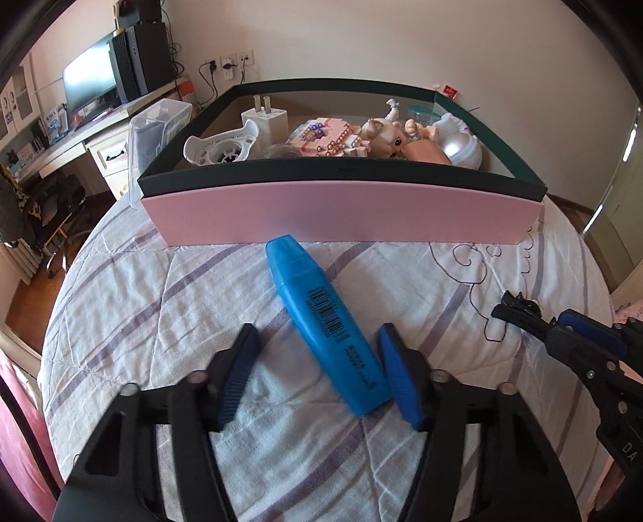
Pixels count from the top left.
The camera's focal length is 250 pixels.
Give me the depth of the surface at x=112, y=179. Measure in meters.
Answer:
0.770 meters.
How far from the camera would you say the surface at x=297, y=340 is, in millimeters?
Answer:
116 millimeters.
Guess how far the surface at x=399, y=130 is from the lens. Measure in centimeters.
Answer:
18.0 centimeters.
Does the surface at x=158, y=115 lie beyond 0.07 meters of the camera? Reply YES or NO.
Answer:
YES.
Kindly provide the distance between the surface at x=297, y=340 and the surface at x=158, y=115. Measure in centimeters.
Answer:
18.8 centimeters.
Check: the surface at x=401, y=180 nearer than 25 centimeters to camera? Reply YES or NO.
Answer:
YES.
